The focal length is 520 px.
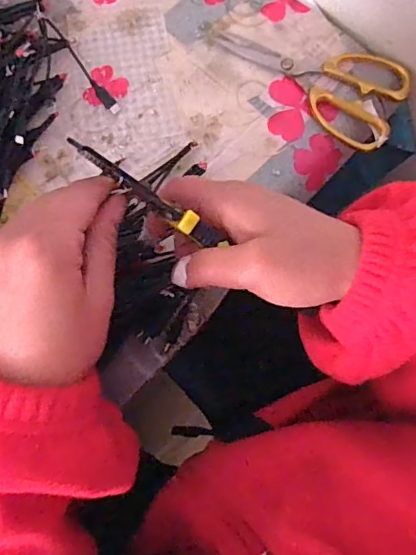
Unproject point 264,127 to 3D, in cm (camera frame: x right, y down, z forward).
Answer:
(5.1, -13.5, 45.8)

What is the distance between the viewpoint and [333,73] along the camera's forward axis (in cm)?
46.2

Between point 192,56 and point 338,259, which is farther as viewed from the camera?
point 192,56

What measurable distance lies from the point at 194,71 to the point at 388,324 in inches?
12.11

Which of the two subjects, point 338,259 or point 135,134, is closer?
point 338,259

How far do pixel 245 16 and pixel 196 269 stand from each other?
0.318 m

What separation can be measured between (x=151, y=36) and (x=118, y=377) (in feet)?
1.032

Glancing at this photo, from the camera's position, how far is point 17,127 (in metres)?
0.411

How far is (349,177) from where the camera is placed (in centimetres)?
55.4

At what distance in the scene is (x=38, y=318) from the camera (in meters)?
0.238

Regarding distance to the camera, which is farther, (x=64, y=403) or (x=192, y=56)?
(x=192, y=56)

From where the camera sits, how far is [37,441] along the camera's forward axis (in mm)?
232

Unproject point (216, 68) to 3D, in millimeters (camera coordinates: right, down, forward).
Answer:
(8, -194, 464)

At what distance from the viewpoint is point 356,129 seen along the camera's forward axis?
0.463 meters

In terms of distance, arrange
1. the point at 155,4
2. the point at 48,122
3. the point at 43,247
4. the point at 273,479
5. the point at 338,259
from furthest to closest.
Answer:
1. the point at 155,4
2. the point at 48,122
3. the point at 273,479
4. the point at 338,259
5. the point at 43,247

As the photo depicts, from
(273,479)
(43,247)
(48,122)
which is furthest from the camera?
(48,122)

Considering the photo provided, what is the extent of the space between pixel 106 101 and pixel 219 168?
121 mm

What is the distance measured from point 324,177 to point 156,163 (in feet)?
0.496

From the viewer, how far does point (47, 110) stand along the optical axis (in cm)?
43.1

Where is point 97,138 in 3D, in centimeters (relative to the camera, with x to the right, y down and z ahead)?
(-9.8, -12.4, 44.6)

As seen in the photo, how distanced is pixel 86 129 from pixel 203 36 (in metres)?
0.143

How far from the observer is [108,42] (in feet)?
1.536

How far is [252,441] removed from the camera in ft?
1.266
